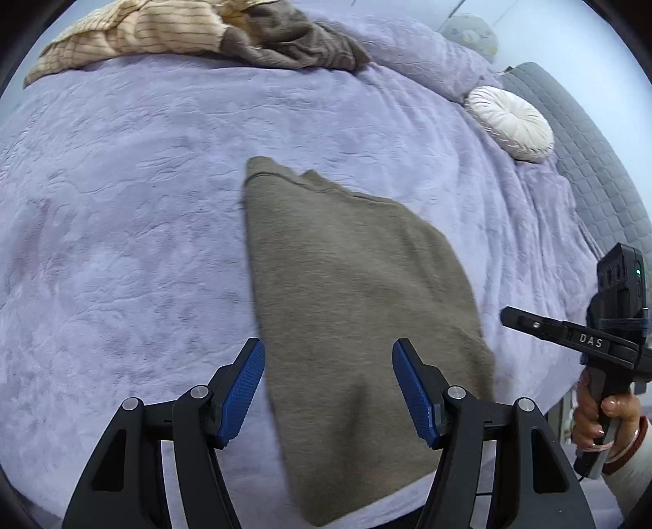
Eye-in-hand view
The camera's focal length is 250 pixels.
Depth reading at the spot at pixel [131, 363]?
0.134 m
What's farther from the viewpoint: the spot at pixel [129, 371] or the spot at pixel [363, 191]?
the spot at pixel [363, 191]
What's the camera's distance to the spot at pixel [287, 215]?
0.207 m
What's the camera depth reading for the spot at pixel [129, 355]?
0.136 m
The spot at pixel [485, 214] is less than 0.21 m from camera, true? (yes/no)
no
